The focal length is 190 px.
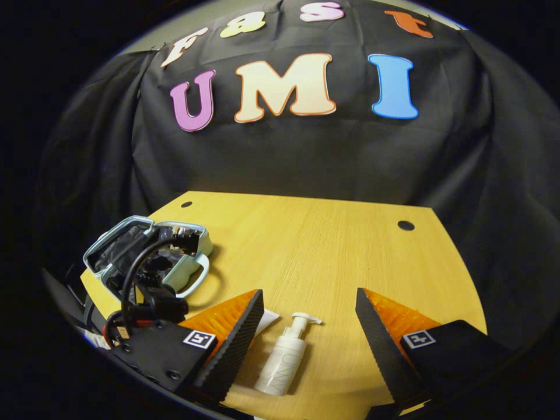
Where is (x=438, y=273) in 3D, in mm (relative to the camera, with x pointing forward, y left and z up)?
(308, -376, -179)

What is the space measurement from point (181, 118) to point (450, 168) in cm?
121.4

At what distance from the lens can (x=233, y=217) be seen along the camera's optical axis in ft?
2.09

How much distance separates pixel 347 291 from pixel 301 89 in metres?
0.71

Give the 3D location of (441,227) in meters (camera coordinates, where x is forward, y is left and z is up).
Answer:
(0.462, -0.548, -0.067)

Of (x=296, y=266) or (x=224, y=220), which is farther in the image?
(x=224, y=220)

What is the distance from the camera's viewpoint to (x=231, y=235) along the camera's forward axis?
0.53 m

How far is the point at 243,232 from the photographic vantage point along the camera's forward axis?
1.789 feet

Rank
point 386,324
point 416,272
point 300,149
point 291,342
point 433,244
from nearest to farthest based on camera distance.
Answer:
point 386,324
point 291,342
point 416,272
point 433,244
point 300,149

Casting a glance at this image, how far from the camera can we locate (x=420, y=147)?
0.49 m

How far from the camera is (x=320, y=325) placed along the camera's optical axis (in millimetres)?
250

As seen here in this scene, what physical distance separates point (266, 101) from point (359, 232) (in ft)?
2.01

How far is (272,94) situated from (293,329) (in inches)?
30.57

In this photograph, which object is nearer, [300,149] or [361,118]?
[361,118]

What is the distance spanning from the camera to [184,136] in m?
0.78

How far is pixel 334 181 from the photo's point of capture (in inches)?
26.94

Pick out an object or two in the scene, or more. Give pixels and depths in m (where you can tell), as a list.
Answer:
- tube (267, 320): 0.269 m
- pump bottle (283, 362)
- suitcase (119, 244)
- table (318, 250): 0.439 m

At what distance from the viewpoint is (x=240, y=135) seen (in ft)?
2.29
